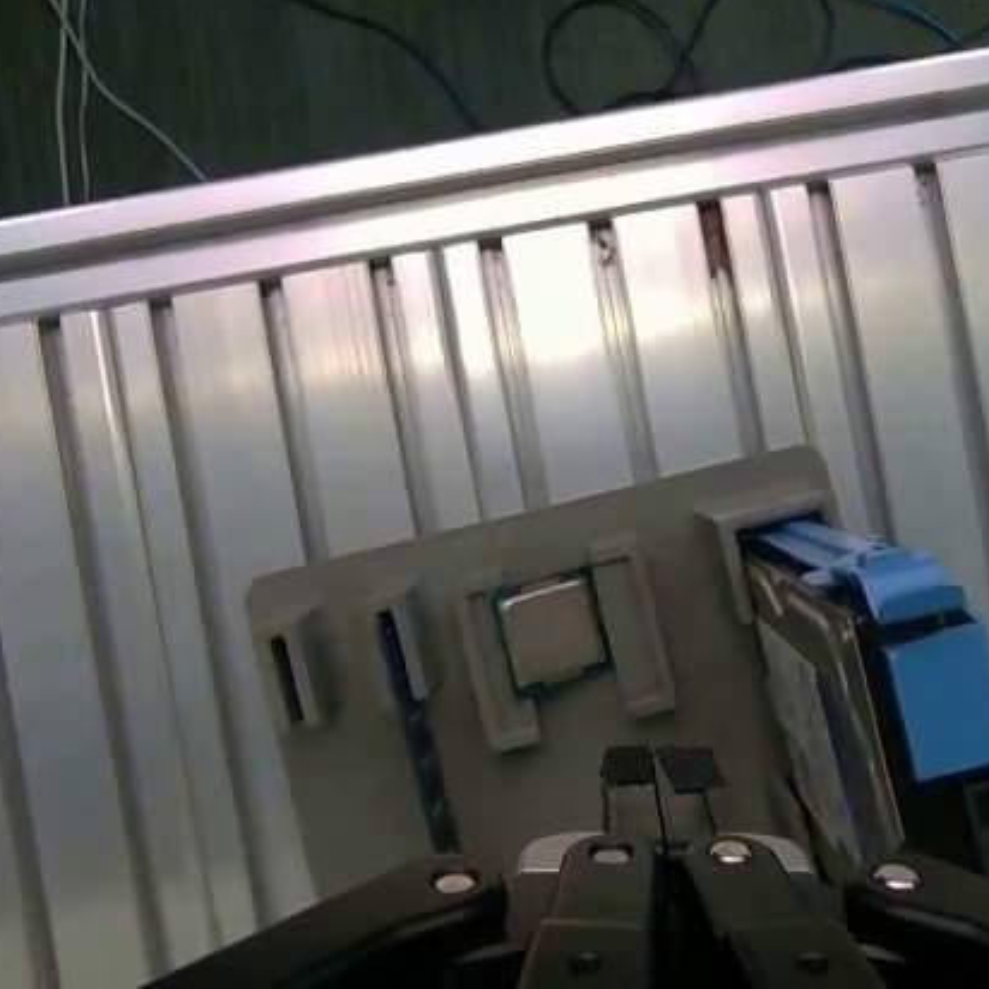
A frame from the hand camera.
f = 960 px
Seen by the camera, which item is not farther left, the chip at [546, 632] or the disk? Answer: The disk.
If we want the disk and the chip at [546, 632] less likely to touch, which way should the disk be nudged sideways in the picture, left or right? Answer: Right.
Pulled directly away from the camera, would the chip at [546, 632] lead the way ahead of the disk? Answer: Yes.
